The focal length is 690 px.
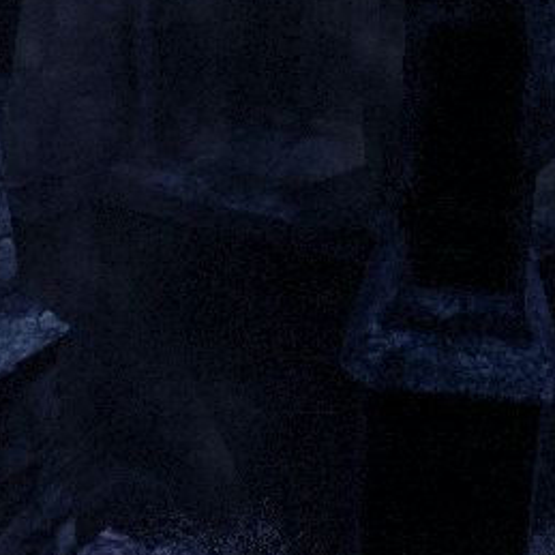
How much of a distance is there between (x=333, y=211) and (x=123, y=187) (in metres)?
1.48

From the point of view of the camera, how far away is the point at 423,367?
8.04 feet

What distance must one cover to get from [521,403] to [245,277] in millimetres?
2050

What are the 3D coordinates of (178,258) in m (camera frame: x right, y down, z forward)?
(-0.55, -0.15, 4.36)

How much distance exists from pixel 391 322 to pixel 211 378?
2211mm

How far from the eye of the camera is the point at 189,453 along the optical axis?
4.95m

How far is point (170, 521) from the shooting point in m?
5.03

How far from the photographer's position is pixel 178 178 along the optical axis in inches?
183

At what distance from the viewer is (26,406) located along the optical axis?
337 centimetres

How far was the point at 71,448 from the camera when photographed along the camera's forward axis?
5.15 m

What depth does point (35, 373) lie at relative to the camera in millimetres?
3380

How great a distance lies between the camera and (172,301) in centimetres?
453

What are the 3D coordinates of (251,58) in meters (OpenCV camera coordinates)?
(-0.17, -1.47, 4.57)

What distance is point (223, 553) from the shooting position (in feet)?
14.9

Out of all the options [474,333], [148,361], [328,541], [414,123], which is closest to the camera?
[414,123]

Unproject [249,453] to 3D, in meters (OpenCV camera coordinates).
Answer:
(-0.11, 1.02, 4.60)

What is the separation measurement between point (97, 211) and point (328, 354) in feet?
5.87

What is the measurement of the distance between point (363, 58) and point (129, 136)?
1708 mm

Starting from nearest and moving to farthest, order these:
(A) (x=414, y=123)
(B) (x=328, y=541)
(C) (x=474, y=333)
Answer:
(A) (x=414, y=123), (C) (x=474, y=333), (B) (x=328, y=541)

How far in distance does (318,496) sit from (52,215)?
7.37 feet

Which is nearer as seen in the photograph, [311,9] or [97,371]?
[311,9]

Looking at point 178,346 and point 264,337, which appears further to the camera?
point 178,346

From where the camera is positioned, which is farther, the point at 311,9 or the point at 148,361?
the point at 148,361
